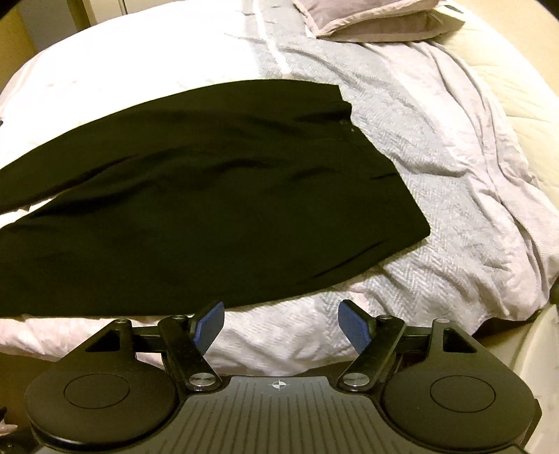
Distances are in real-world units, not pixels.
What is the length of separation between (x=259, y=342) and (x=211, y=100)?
1.423 feet

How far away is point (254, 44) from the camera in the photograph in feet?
1.745

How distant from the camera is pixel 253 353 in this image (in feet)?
0.956

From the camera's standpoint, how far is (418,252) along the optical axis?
316mm

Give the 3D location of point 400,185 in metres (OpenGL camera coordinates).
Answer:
(0.183, 0.083, -0.348)

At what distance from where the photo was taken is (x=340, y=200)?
350 mm

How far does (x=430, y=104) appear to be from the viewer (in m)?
0.439

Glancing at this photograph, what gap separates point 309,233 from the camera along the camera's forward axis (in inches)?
13.13

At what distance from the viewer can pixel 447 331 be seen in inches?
2.94

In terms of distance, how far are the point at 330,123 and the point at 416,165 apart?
0.545 ft

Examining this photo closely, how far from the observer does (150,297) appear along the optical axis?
0.306 m

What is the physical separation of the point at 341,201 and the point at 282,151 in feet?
0.397

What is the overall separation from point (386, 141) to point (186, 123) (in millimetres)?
359

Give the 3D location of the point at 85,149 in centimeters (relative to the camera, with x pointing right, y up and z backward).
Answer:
(-38.1, 18.3, -38.6)

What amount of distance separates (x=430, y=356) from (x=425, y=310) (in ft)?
0.939

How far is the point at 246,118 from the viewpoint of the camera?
41.2 centimetres

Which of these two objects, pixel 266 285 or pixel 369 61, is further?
pixel 369 61

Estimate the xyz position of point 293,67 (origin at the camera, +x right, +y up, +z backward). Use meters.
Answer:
(0.038, 0.400, -0.496)

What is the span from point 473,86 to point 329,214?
1.761 ft
